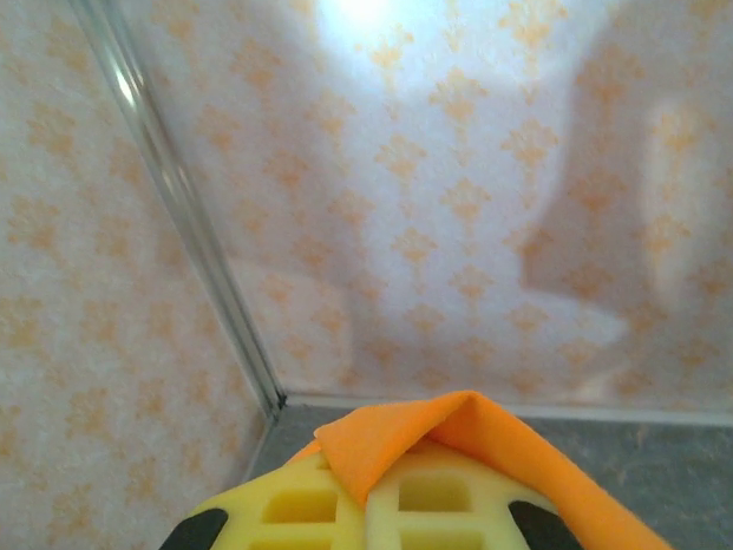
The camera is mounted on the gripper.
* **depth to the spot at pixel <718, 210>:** 50.1 cm
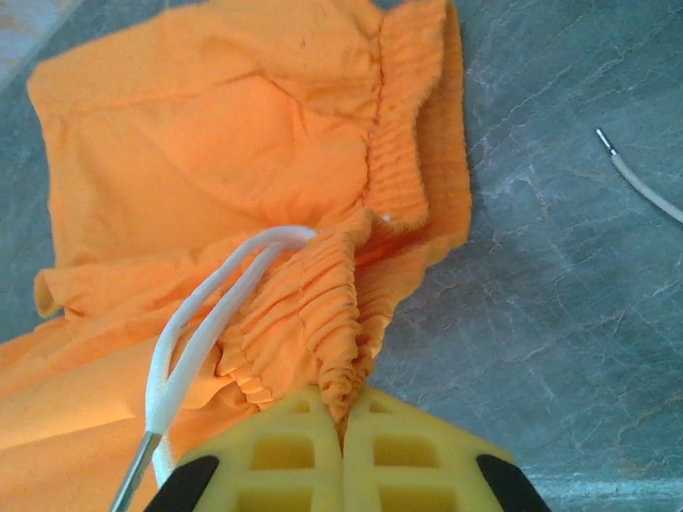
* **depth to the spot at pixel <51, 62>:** 46.2 cm
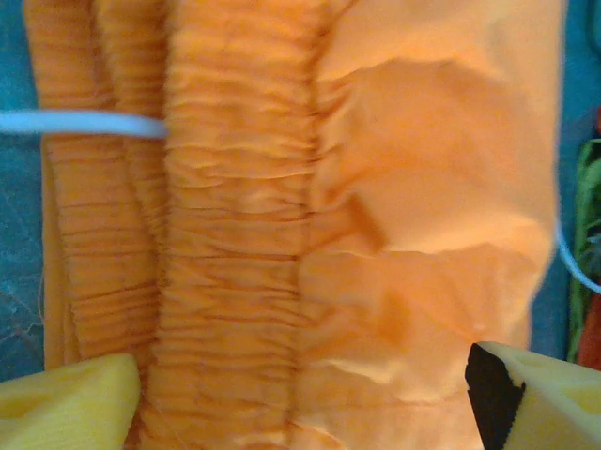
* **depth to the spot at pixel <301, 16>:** 9.5 cm
